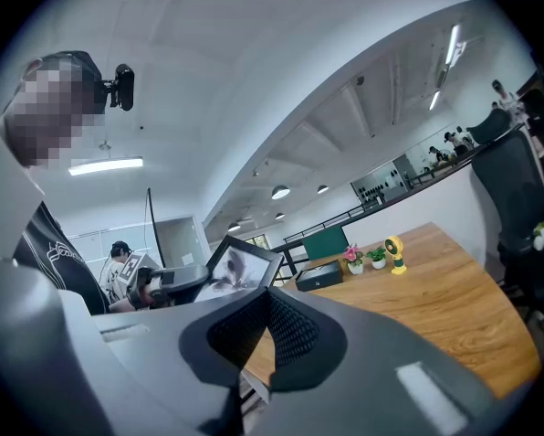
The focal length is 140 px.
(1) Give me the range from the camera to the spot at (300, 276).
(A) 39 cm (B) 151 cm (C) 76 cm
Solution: C
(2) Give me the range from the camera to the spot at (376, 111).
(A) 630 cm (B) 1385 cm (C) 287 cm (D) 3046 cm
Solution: C
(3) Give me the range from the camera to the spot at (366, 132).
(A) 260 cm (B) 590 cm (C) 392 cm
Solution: C
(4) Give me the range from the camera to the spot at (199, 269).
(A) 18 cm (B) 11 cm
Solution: A
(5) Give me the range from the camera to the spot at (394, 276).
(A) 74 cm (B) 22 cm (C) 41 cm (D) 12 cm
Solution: C
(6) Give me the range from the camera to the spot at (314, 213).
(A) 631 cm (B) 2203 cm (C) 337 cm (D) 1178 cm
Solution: A
